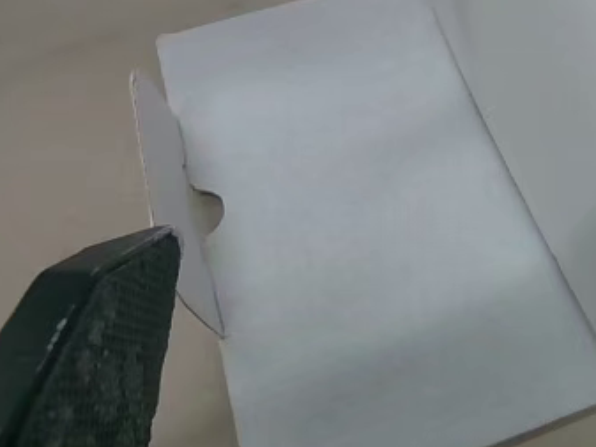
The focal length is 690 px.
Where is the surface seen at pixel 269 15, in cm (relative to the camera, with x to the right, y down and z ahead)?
(-0.9, -6.4, 21.0)

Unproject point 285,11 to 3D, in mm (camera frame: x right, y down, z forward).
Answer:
(-4, -65, 210)

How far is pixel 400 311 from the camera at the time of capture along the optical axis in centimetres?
14.0

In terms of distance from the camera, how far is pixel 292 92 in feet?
0.614

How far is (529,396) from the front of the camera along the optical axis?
124 mm

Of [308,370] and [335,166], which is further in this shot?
[335,166]

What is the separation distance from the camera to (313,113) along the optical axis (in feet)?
0.593

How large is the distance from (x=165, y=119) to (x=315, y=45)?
1.97 inches

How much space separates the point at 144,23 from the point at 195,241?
3.81 inches

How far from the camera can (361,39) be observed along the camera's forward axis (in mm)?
195

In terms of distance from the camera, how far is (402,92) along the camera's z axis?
0.179m

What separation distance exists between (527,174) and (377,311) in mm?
43

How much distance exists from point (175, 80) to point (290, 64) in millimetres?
34

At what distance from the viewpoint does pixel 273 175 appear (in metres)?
0.170

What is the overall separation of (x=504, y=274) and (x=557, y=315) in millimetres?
14

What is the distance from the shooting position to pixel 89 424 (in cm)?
7.0

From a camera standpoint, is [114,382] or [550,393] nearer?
[114,382]

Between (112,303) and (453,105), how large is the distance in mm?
119

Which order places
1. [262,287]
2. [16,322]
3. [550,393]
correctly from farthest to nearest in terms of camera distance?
1. [262,287]
2. [550,393]
3. [16,322]

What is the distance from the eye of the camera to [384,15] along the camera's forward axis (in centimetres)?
20.0

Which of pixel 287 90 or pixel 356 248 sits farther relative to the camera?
pixel 287 90

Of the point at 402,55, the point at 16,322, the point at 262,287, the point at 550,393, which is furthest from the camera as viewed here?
the point at 402,55

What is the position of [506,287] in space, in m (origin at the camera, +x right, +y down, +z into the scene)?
(0.042, 0.013, 0.138)
